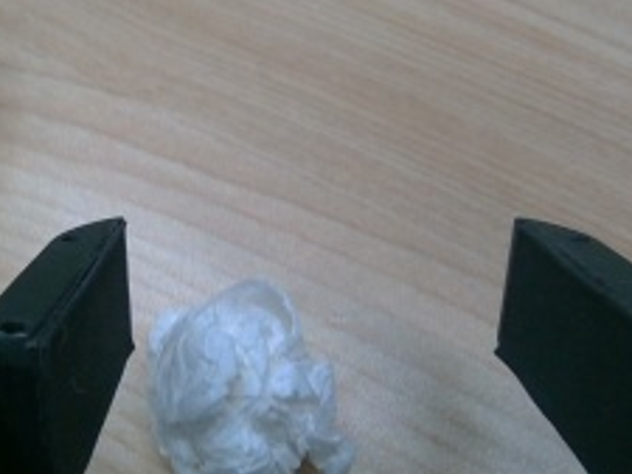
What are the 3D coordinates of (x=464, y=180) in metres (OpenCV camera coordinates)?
(0.038, -0.015, 0.160)

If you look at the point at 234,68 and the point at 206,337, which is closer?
the point at 206,337

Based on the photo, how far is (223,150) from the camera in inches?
6.37

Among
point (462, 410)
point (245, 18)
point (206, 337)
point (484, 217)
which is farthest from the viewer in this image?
point (245, 18)

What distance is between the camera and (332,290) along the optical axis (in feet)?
0.479

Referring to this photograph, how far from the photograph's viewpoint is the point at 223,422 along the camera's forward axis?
0.362 feet

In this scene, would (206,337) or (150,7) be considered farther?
(150,7)

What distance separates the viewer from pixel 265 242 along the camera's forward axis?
0.151m

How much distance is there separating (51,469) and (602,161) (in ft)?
0.487

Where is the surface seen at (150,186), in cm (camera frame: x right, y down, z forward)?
(-4.3, -1.3, 15.6)

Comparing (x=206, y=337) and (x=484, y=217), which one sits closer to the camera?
(x=206, y=337)

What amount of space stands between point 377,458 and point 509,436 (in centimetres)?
2.8

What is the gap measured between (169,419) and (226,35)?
0.383 ft

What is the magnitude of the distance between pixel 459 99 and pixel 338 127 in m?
0.035

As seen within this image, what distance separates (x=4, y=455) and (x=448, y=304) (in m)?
0.103

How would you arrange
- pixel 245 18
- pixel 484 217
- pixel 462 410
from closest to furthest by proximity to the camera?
pixel 462 410, pixel 484 217, pixel 245 18

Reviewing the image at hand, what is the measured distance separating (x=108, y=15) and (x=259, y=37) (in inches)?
1.92

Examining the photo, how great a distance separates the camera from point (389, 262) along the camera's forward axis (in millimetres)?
149

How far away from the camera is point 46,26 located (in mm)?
181

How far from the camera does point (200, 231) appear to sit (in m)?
0.151

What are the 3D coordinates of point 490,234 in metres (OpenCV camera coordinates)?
(0.042, -0.001, 0.153)

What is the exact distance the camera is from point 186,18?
7.18 inches

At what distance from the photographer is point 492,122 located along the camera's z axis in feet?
0.551
